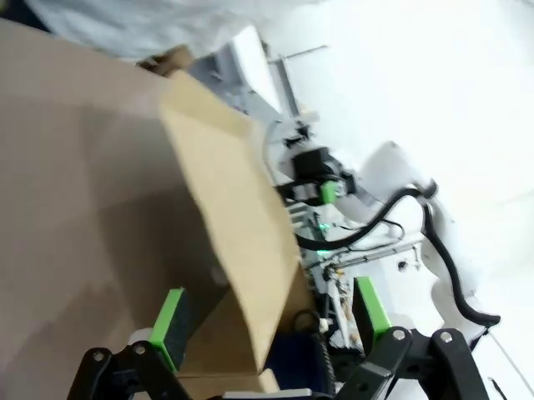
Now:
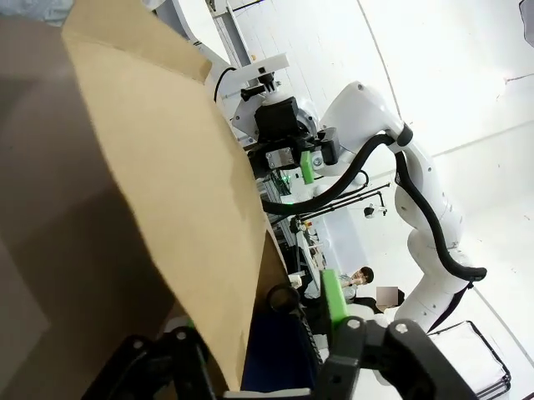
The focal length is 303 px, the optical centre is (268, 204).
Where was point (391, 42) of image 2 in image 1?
[435, 97]
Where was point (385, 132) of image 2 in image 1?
[413, 185]
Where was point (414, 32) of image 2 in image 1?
[457, 88]
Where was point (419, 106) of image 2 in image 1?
[459, 162]
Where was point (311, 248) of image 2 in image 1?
[341, 297]
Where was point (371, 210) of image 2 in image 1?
[405, 264]
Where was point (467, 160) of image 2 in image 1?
[504, 218]
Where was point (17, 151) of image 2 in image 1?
[116, 165]
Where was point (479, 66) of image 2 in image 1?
[519, 122]
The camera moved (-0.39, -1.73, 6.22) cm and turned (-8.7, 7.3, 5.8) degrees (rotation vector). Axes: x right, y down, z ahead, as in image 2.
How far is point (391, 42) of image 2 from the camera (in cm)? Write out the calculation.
In image 1: (435, 97)
Lens distortion: too large to triangulate
Depth by eye ≈ 335.1 cm
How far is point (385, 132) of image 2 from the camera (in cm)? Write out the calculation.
In image 1: (413, 185)
Lens distortion: too large to triangulate
Depth by eye ≈ 48.7 cm
